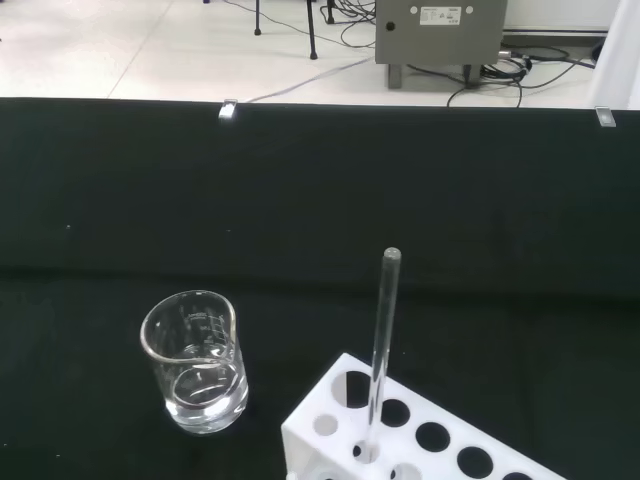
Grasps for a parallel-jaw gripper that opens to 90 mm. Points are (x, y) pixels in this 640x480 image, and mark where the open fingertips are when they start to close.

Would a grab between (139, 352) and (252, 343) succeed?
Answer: Yes

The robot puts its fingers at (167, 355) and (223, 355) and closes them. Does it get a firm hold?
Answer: No

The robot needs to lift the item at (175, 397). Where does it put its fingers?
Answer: [[134, 368], [252, 331]]

